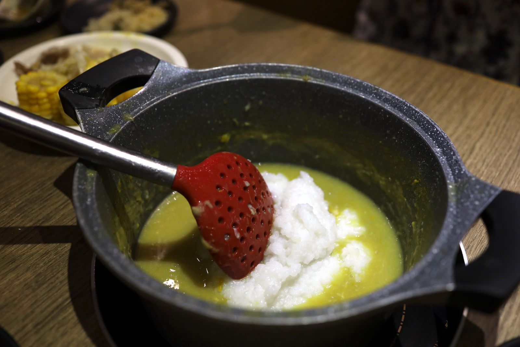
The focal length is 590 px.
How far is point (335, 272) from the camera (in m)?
0.410
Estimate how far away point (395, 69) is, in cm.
58.2
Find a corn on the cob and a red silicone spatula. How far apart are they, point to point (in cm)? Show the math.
Corn on the cob: pixel (43, 94), depth ≈ 49.4 cm
Red silicone spatula: pixel (228, 209), depth ≈ 38.7 cm
Offset across the image ≈ 18.6 cm
Depth offset = 49.4 - 38.7 = 10.7 cm
Total distance = sqrt(offset across the image^2 + depth offset^2) = sqrt(18.6^2 + 10.7^2) = 21.5 cm
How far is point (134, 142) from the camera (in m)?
0.407
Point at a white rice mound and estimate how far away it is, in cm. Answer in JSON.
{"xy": [299, 248], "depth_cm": 39.6}
